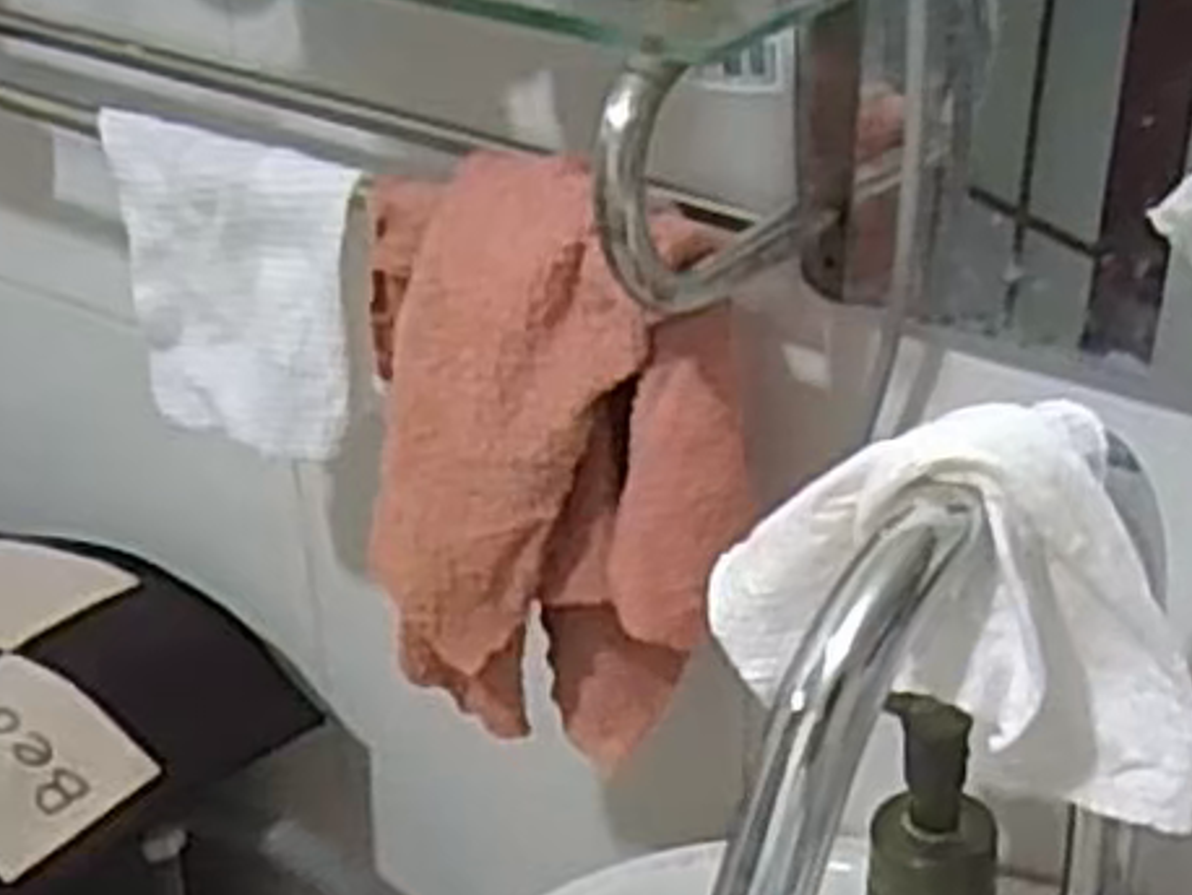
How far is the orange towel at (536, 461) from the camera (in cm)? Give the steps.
Endpoints: (579, 163), (579, 751)
True size ≈ 20.1 cm
Apparent size = 751 - 163 = 588 px
Focal length ≈ 1720 px
Distance = focal length * true size / apparent size = 1720 * 20.1 / 588 = 58.8 cm
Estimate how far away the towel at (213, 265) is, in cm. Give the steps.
Endpoints: (229, 136), (229, 439)
True size ≈ 10.9 cm
Apparent size = 439 - 136 = 303 px
Distance = focal length * true size / apparent size = 1720 * 10.9 / 303 = 61.9 cm
